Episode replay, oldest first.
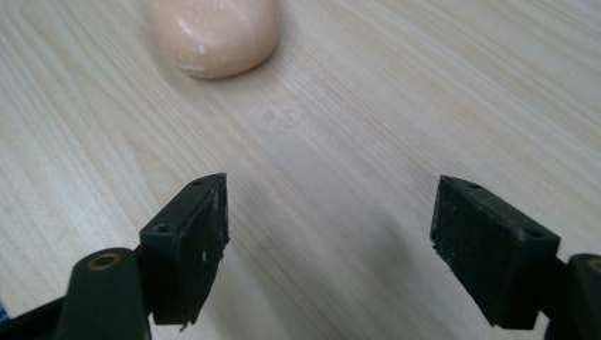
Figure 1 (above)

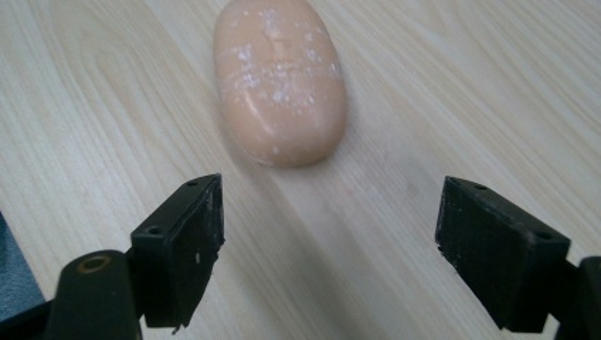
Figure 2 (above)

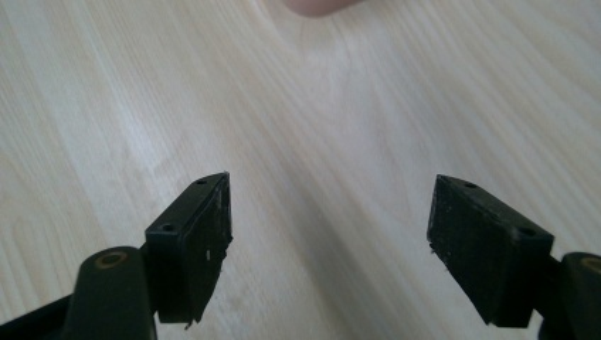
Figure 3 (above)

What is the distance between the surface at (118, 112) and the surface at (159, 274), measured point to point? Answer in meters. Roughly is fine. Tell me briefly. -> About 0.12 m apart.
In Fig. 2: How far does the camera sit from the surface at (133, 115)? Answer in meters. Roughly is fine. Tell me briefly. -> 0.15 m or so.
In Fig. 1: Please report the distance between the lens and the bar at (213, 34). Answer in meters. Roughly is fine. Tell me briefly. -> 0.12 m or so.
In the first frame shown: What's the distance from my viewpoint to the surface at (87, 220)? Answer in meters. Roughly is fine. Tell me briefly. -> 0.12 m from the camera.
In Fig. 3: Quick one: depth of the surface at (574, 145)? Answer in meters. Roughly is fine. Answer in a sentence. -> The depth is 0.15 m.
